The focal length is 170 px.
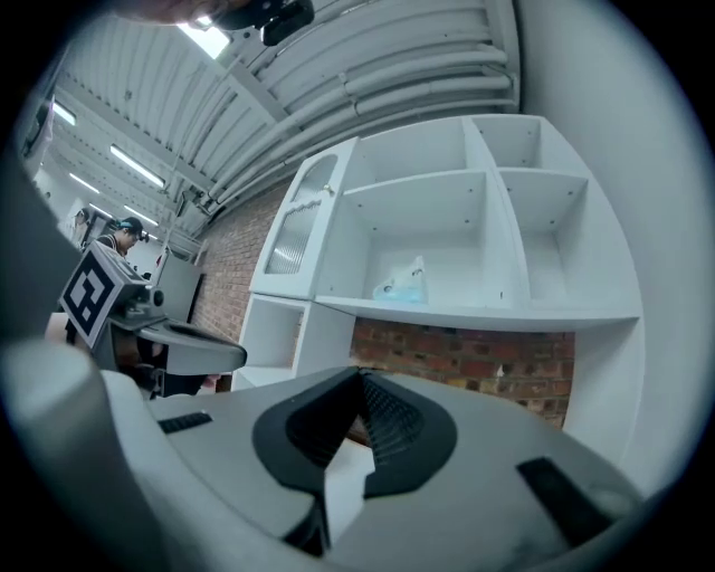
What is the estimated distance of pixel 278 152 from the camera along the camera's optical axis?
116.5 cm

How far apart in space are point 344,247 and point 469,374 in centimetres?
54.7

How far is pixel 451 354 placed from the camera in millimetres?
471

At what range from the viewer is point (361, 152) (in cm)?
55.0

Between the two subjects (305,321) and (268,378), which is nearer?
(305,321)

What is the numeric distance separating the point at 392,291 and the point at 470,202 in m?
0.33

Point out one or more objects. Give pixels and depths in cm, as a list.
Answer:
- tissue pack [402, 287]: 33.3 cm

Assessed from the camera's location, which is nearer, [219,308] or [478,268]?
[478,268]

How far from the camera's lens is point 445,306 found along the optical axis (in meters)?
0.26

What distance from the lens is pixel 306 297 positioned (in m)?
0.37

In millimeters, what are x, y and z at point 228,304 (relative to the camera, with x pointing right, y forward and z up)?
(-1077, 1191, -162)

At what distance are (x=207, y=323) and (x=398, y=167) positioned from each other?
6.628ft

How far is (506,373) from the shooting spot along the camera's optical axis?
377mm

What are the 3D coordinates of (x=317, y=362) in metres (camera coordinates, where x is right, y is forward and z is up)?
(-0.102, 0.394, -0.194)

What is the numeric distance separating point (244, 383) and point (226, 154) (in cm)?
259.8

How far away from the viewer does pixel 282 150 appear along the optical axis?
3.751 ft

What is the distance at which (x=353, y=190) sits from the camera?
0.44 metres

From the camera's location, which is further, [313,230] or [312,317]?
[313,230]
